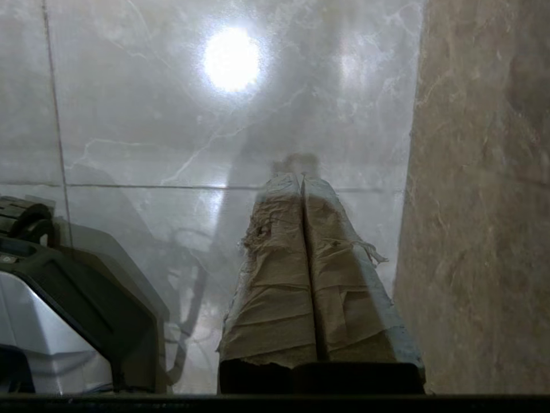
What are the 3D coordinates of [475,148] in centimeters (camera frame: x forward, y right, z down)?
(41.9, 22.7, -6.6)

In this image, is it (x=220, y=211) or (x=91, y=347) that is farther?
(x=220, y=211)

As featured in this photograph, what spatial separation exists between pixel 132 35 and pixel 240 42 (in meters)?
0.16

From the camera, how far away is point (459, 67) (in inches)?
17.66

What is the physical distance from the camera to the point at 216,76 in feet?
1.81

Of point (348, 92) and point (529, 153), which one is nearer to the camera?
point (529, 153)

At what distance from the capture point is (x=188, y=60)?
54.5 centimetres

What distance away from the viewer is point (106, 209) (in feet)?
1.96

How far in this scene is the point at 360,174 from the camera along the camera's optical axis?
603mm

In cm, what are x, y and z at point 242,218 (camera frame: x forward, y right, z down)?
(61.5, -5.6, 2.1)

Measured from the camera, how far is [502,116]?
1.216 ft

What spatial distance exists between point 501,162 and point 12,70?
25.99 inches

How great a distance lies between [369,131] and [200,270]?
366 millimetres

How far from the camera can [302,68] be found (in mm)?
557

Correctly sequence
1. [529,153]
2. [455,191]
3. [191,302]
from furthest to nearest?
[191,302] → [455,191] → [529,153]

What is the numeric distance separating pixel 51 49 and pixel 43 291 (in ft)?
1.18

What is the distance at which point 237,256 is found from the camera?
0.63 metres

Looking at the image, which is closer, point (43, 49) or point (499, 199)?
point (499, 199)

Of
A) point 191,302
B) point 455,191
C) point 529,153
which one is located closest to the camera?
point 529,153

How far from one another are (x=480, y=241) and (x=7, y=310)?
0.53 m

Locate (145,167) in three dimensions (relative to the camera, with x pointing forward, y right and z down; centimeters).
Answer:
(58.2, -20.9, -6.3)

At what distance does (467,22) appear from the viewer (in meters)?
0.43

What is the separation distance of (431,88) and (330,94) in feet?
0.47
